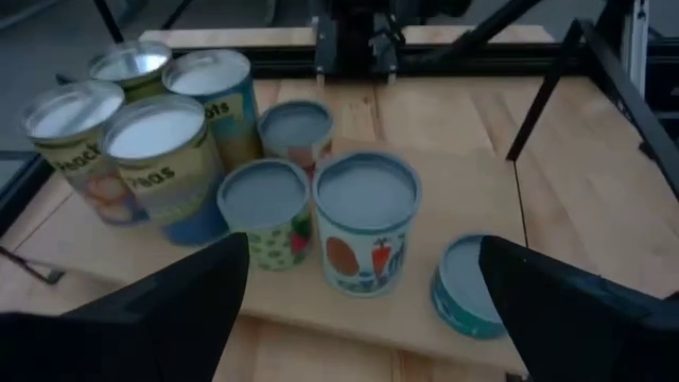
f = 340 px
Input: distance from fingertips to the cans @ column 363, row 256 (millimeters)?
Output: 102 millimetres
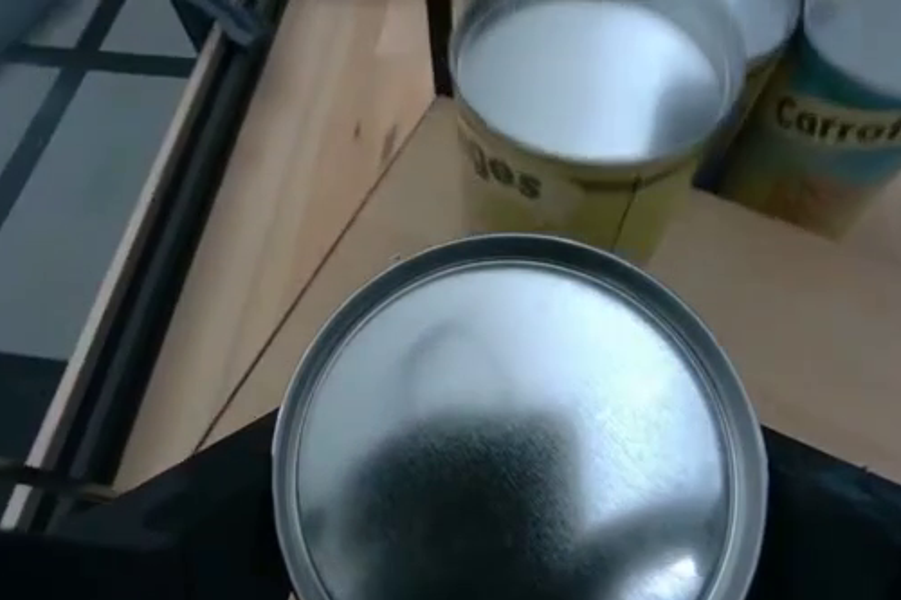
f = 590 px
Input: distance from fingertips to the carrot-label can (millimeters)?
Output: 167 millimetres
